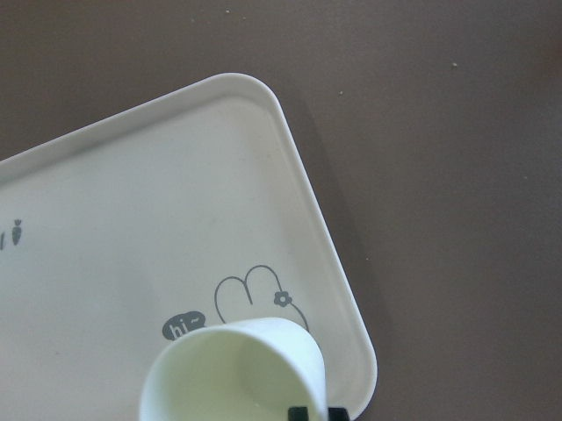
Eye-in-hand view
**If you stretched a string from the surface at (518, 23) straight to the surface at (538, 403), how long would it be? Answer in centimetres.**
about 22.6cm

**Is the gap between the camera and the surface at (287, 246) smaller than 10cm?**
no

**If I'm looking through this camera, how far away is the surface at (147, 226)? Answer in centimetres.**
about 26.3cm

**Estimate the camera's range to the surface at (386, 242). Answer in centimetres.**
about 24.4cm

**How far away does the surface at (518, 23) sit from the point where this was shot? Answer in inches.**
about 10.0in

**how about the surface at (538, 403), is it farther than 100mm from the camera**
yes

